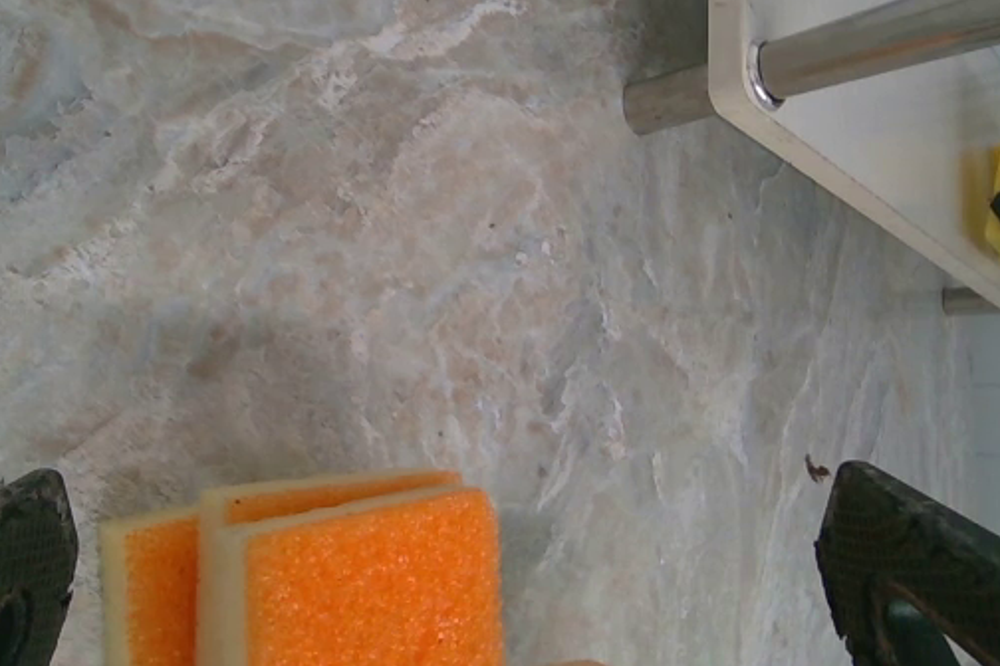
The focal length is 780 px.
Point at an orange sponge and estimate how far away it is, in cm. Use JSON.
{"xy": [348, 609], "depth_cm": 16.7}
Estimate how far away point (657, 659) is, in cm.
33.8
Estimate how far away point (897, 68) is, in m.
0.293
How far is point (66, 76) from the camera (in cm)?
20.2
